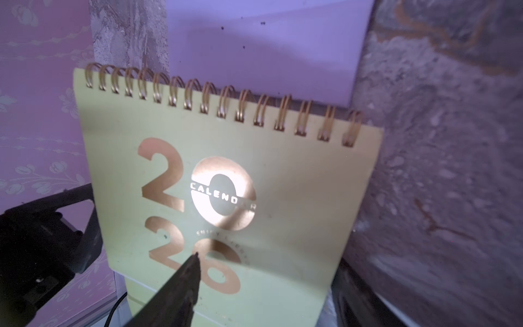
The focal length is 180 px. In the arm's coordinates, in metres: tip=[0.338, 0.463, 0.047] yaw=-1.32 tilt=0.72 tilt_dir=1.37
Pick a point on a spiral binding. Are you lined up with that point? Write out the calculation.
Spiral binding: pixel (131, 74)
Going straight down, the gripper lands at: (262, 265)
Offset right in the picture ≈ -0.059 m
Offset up in the picture ≈ 0.091 m
Picture right, in the arm's axes = (cos(yaw), sin(yaw)) = (cos(-1.32), sin(-1.32)) = (0.248, -0.969)
Picture up, in the arm's axes = (-sin(yaw), cos(yaw)) = (0.969, 0.248)
Move = offset right · picture right + offset up · picture up = -0.059 · (0.248, -0.969) + 0.091 · (0.969, 0.248) = (0.074, 0.080) m
Target = tip + move = (0.338, 0.463) + (0.074, 0.080) = (0.412, 0.543) m
Distance to move = √(0.074² + 0.080²) = 0.109 m
Lined up (within 0.02 m)? 0.109 ≥ 0.02, so no
